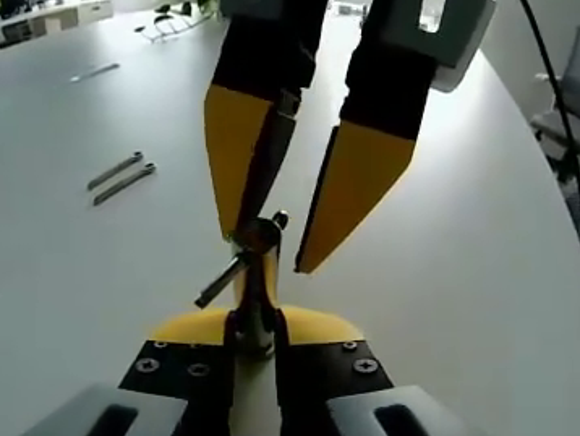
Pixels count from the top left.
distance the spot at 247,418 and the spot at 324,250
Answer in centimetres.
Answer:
About 6.9cm, straight-line.
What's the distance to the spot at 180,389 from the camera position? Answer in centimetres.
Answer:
I'd estimate 6.7cm.
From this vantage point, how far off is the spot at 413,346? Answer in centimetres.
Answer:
13.5cm or so.
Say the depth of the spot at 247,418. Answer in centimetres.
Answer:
The depth is 10.7cm.
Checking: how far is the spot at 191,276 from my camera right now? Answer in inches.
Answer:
Approximately 6.1in.
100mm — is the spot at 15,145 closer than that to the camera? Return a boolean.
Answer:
false
